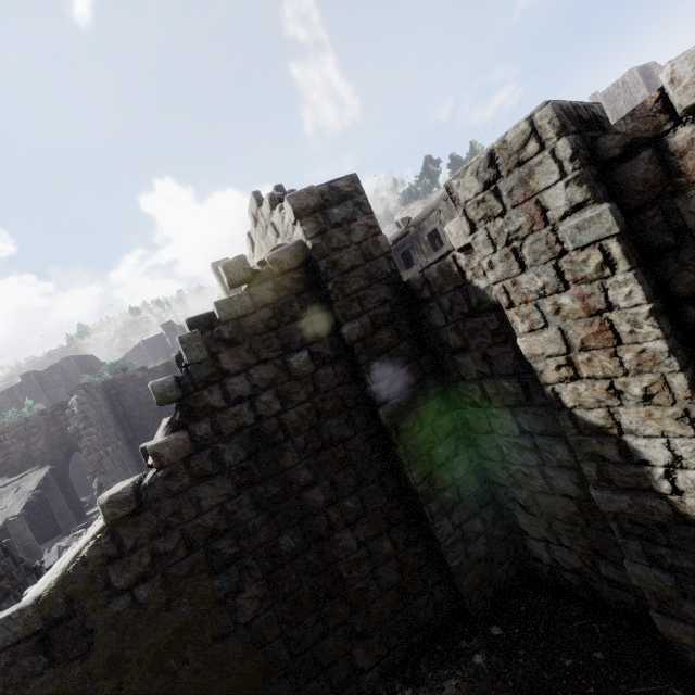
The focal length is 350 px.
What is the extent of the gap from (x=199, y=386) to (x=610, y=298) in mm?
5117

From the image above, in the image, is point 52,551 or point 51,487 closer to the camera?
point 52,551

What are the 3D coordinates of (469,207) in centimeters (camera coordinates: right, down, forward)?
(140, -160, 399)

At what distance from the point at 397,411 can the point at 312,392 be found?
4.65 ft

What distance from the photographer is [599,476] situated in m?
4.00

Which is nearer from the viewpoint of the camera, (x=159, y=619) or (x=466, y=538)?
(x=159, y=619)

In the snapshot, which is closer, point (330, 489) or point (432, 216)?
point (330, 489)

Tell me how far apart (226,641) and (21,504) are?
16.6m

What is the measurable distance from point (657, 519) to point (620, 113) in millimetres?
67906

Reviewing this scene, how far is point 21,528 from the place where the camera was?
47.7 feet

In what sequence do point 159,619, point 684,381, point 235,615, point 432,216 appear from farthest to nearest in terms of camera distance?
point 432,216, point 235,615, point 159,619, point 684,381

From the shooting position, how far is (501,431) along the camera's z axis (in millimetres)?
5379

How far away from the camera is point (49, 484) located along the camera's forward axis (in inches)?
699

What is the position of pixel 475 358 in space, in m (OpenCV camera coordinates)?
(1.92, 0.17, 5.23)

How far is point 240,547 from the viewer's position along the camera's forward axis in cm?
504

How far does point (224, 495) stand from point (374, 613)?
3045mm

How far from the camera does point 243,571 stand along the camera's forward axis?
502 centimetres

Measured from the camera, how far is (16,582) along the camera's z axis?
908 cm

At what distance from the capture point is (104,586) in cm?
450

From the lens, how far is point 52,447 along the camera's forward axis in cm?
2042

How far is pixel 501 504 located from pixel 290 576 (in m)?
3.66

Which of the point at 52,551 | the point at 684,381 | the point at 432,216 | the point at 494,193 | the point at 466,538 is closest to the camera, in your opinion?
the point at 684,381

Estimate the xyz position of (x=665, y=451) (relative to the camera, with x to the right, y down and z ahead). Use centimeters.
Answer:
(311, 101, 340)
